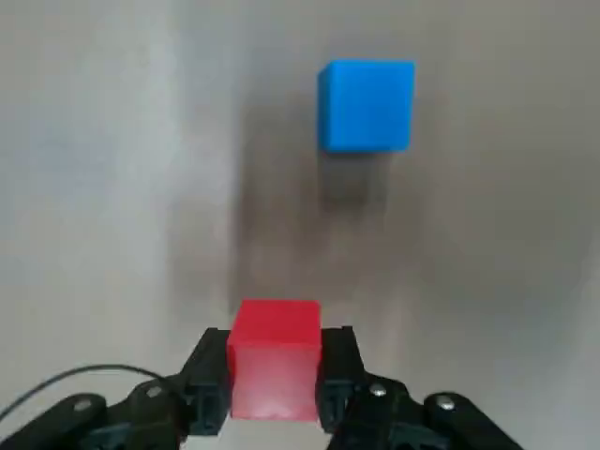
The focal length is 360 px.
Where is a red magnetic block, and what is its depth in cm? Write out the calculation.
Pixel: (275, 367)
Endpoints: (272, 419), (275, 300)
Size in pixels = √((275 - 272)² + (419 - 300)²) = 119 px
True size ≈ 4.2 cm
Distance from the camera = focal length × true size / size in pixels = 360 × 4.2 / 119 = 12.7 cm
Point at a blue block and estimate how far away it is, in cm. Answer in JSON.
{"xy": [366, 105], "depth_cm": 15.1}
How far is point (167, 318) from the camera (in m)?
0.203
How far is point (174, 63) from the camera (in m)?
0.170
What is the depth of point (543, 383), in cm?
24.7
